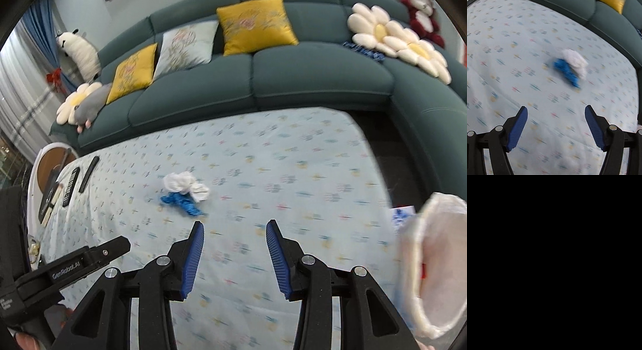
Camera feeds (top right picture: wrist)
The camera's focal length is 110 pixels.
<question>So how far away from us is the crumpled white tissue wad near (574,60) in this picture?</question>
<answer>22.6 cm</answer>
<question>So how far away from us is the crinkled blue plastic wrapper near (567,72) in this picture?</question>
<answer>24.9 cm</answer>
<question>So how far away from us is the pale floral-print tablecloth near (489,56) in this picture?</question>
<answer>20.7 cm</answer>
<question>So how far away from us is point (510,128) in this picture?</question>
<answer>7.8 cm</answer>
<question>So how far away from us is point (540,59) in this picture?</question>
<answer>25.1 cm</answer>
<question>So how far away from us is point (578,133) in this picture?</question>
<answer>23.1 cm</answer>
